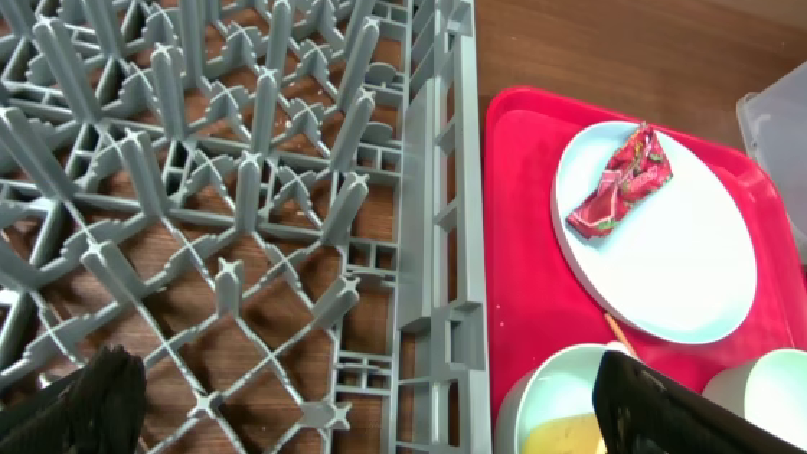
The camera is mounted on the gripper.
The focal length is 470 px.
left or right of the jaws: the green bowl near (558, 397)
right
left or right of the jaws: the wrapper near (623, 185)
right
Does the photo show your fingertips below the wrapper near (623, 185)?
Yes
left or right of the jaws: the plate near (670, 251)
right
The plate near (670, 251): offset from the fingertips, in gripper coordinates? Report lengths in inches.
right 9.7, down 4.9, forward 10.1
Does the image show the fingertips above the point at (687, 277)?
No
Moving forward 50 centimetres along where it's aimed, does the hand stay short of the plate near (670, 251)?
No
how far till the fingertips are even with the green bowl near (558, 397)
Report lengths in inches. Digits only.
4.8
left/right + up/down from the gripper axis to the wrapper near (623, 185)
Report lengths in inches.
right 8.0, down 2.9
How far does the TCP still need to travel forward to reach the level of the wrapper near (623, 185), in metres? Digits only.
0.274
